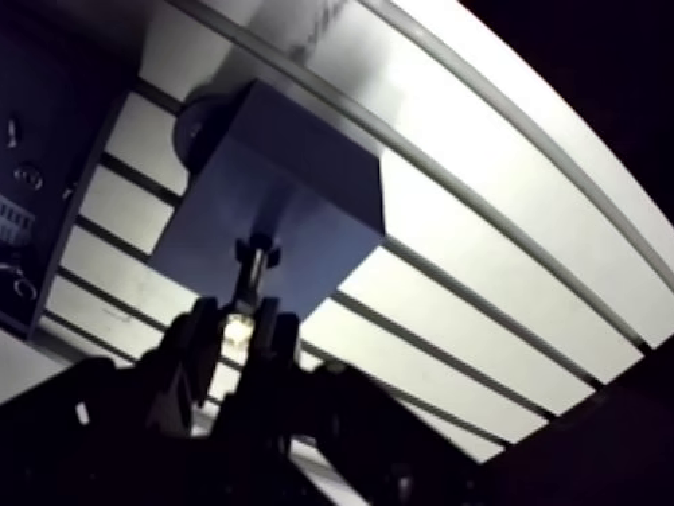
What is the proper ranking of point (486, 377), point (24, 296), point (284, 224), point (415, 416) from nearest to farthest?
point (415, 416) < point (284, 224) < point (24, 296) < point (486, 377)

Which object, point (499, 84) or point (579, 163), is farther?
point (579, 163)

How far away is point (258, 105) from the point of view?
213 mm

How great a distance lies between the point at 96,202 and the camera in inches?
11.00

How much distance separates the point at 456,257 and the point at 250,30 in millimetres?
169

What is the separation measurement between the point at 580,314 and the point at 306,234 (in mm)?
216

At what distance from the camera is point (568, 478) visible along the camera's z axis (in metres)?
2.31

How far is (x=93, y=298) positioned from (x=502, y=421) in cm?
32.9

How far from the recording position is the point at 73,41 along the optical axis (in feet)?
0.72

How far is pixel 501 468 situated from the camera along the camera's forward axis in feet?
7.33

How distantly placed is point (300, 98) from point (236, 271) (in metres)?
0.09

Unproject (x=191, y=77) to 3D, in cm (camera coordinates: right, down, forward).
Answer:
(-7.0, -8.6, 23.4)

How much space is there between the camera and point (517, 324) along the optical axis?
1.106ft

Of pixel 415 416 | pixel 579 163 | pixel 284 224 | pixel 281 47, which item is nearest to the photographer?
pixel 415 416

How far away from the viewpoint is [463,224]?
0.28m

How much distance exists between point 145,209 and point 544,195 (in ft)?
0.74

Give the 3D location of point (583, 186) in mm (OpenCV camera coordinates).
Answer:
(140, -39, 269)

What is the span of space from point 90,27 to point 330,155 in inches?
5.42

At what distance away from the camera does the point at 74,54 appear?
0.22 meters

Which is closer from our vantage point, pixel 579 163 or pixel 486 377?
pixel 579 163

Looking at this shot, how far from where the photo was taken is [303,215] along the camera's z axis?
0.651ft

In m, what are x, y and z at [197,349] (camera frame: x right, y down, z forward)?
(-0.041, 0.028, 0.144)
